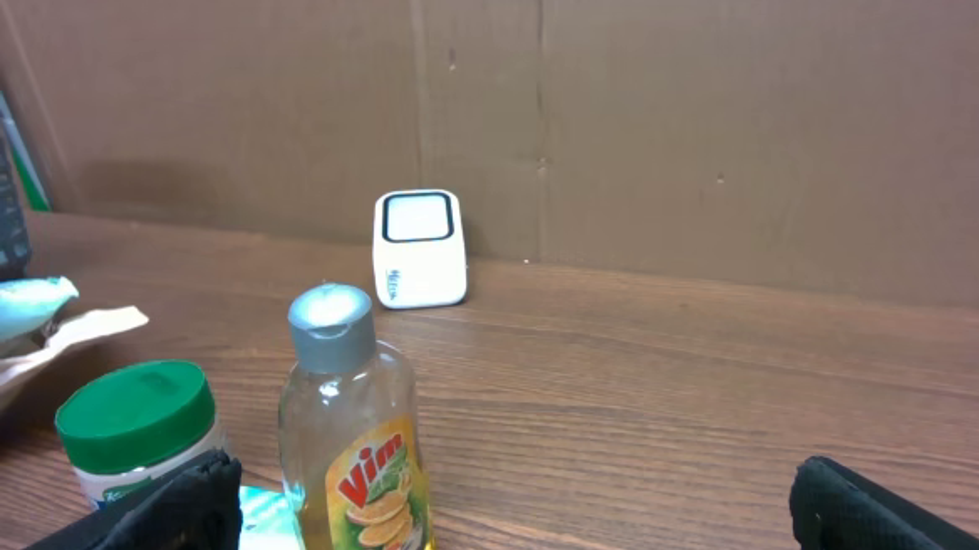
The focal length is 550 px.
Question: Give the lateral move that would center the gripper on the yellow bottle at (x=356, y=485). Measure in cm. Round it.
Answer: 7 centimeters left

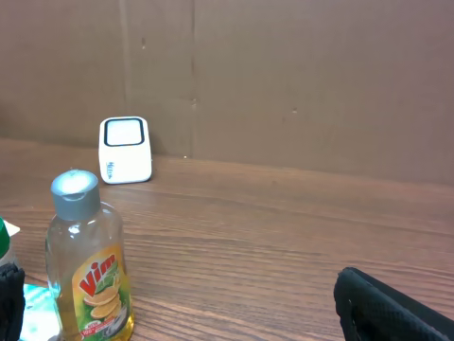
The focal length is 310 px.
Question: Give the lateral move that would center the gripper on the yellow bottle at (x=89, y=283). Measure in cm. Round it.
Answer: 7 centimeters left

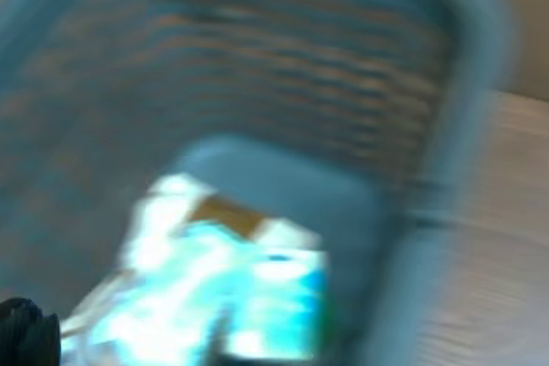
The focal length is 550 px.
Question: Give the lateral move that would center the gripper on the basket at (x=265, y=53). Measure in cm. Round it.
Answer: 4 centimeters left

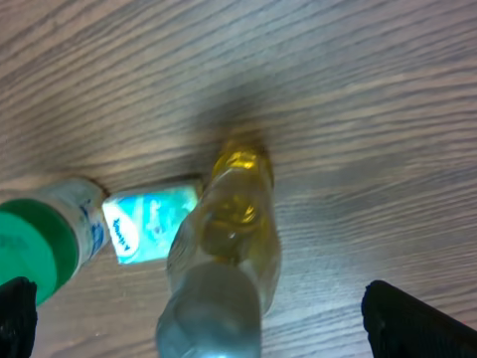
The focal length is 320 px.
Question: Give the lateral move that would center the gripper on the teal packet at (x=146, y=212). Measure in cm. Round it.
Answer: 5 centimeters left

